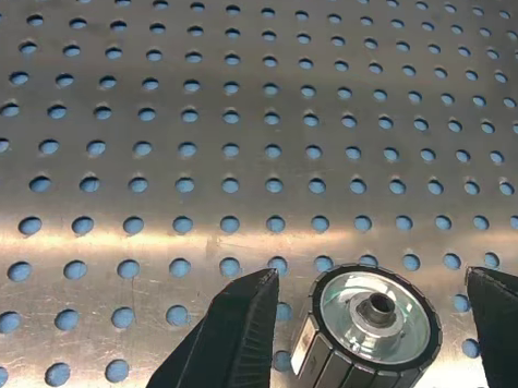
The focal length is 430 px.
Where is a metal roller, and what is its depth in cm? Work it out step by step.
Position in the image: (370, 334)
Edges: (309, 304), (414, 384)
Size in the image = sqrt((414 - 309)^2 + (384 - 304)^2) = 132 px
Real size ≈ 3.9 cm
Distance = focal length * real size / size in the image = 430 * 3.9 / 132 = 12.7 cm
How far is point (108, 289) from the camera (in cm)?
14.8
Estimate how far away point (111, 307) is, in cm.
14.6
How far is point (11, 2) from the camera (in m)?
0.200
